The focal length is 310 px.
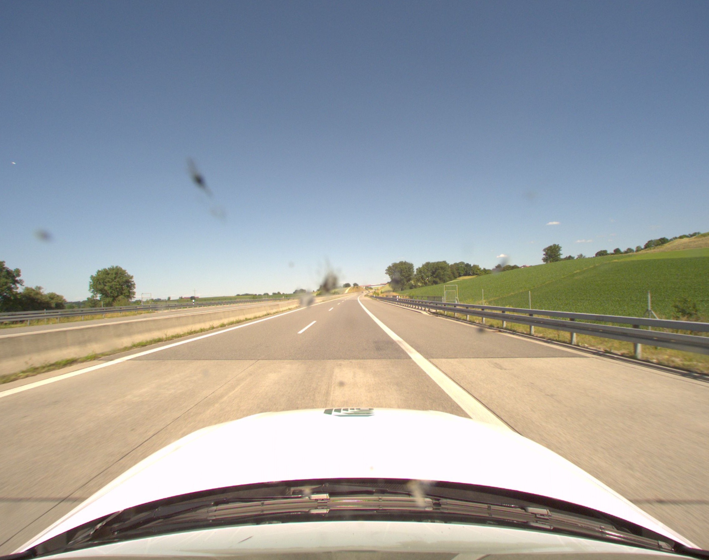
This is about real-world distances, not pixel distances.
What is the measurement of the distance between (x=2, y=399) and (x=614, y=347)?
12.9 m

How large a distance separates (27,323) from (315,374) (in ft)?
79.3

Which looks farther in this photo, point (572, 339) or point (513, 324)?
point (513, 324)

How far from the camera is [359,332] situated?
12.2 m

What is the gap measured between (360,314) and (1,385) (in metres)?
19.2

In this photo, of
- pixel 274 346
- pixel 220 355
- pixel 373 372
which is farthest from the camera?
pixel 274 346

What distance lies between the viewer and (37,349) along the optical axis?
6.36m

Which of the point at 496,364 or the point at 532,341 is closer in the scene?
the point at 496,364

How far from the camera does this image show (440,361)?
692cm

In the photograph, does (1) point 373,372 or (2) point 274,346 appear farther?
(2) point 274,346

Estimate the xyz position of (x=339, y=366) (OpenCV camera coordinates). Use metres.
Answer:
(-0.34, 1.85, 6.57)

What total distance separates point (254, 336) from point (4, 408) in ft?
24.3

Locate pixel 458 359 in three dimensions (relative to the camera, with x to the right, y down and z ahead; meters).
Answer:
(2.40, 1.82, 7.09)

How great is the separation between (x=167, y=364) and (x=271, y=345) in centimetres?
298

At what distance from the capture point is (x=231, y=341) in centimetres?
1013

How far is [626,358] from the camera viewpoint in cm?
712

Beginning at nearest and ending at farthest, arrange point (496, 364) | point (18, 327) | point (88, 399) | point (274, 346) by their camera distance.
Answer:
point (88, 399), point (496, 364), point (274, 346), point (18, 327)

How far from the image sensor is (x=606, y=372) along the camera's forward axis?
230 inches

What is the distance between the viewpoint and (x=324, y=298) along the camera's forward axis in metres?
74.4

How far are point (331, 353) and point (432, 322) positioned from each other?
9.36m

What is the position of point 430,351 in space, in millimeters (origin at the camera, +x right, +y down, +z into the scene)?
(1967, 1855, 8003)

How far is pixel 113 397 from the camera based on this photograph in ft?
14.8

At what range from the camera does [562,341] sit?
30.8 feet
